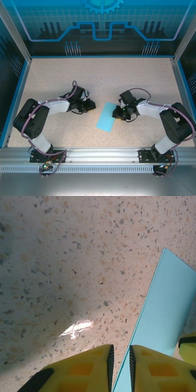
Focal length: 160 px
Q: how far ahead along the gripper direction is the paper at (168, 306)
A: 86 millimeters
Q: The paper at (168, 306) sits on which side of the fingers, left or right?
A: Right
